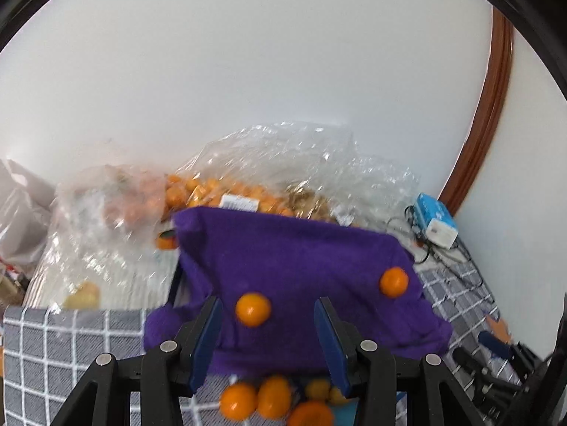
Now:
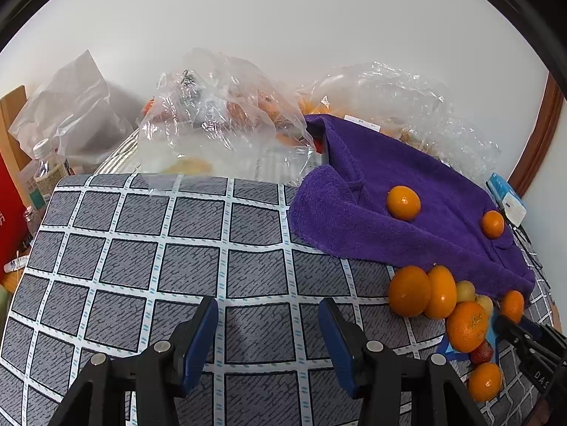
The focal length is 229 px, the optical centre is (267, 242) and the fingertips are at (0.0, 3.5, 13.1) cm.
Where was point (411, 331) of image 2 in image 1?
out of view
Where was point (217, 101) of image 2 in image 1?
[97, 222]
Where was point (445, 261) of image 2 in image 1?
[283, 371]
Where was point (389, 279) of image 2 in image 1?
[230, 386]
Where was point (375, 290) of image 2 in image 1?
[215, 397]
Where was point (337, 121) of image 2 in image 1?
[208, 212]
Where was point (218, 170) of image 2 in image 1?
[103, 295]
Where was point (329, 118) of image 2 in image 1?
[194, 215]
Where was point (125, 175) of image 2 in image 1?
[43, 310]
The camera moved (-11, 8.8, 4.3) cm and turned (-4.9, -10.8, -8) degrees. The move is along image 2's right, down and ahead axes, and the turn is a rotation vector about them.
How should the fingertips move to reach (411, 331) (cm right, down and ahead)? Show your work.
Match in image 1: out of view, so can't triangulate
Estimated depth ≈ 12.9 cm
Right of the camera ≈ 10.1 cm
Down from the camera ≈ 6.3 cm
From the fingertips = (right, down, depth) − fingertips = (10.1, 6.3, 12.9) − (0.0, 3.5, 13.1) = (10.1, 2.8, -0.2) cm
Between the fingers? no
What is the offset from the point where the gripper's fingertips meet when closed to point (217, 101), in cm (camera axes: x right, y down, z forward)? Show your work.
Match in image 1: (97, 222)
Lens distortion: too large to triangulate
Estimated depth ≈ 21.4 cm
Right of the camera ≈ -5.6 cm
Down from the camera ≈ -15.5 cm
From the fingertips = (right, down, depth) − fingertips = (-5.6, -15.5, 21.4) − (0.0, 3.5, 13.1) = (-5.6, -19.0, 8.3) cm
Between the fingers? no
